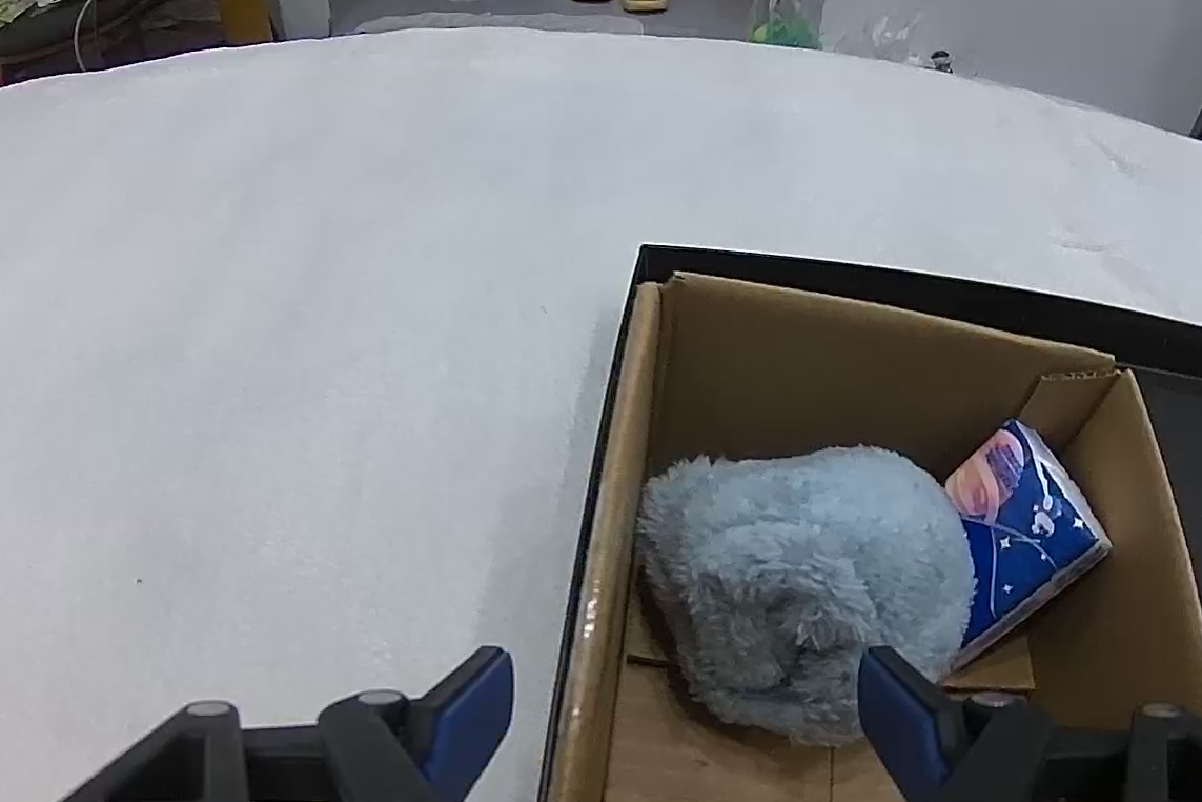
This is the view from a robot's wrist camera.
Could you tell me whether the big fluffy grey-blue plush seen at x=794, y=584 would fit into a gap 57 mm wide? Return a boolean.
false
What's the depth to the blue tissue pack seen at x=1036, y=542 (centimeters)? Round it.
21 cm
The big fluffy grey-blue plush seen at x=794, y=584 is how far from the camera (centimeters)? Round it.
18 cm
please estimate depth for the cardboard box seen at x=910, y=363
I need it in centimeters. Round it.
23 cm
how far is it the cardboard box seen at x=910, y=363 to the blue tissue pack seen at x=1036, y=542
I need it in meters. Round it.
0.06 m
